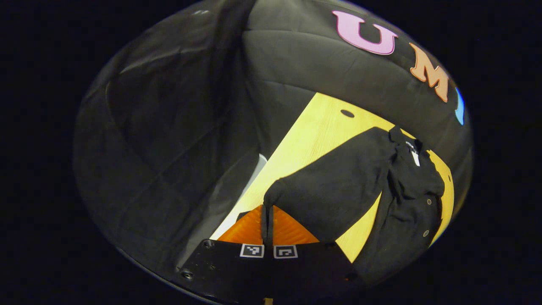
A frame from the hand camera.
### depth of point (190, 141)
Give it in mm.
397

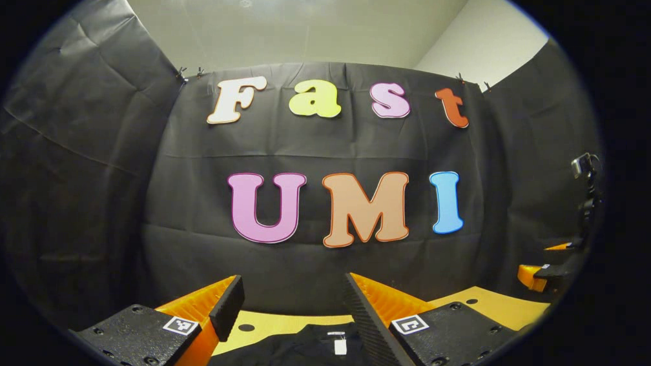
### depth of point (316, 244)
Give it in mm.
691

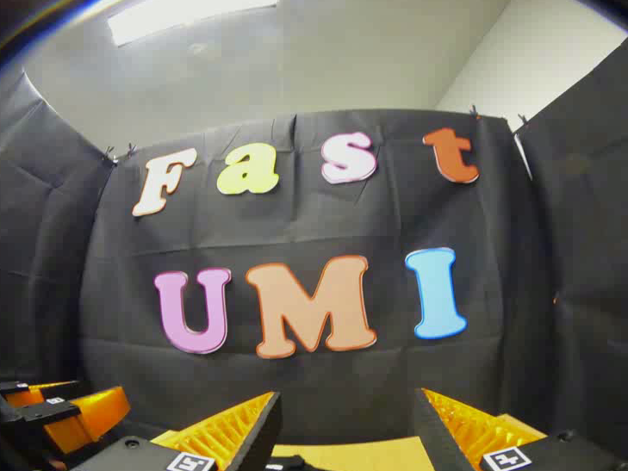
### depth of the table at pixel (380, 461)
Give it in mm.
469

